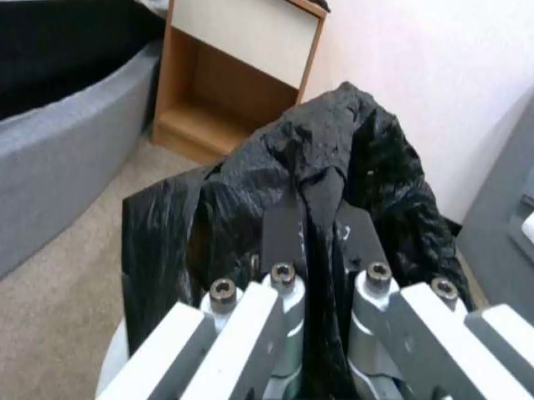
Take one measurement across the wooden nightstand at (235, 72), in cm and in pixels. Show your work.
True size ≈ 40.6 cm
Edges: (161, 62), (306, 82)
Size in the image = √((306 - 161)² + (82 - 62)²) = 146 px
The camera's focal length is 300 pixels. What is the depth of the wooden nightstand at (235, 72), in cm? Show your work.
Distance = focal length · true size / size in the image = 300 · 40.6 / 146 = 83.4 cm
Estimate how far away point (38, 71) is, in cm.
49.7
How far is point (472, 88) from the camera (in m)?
1.126
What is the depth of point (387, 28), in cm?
108.4
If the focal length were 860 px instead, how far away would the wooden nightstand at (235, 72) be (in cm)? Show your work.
Distance = focal length · true size / size in the image = 860 · 40.6 / 146 = 239.2 cm
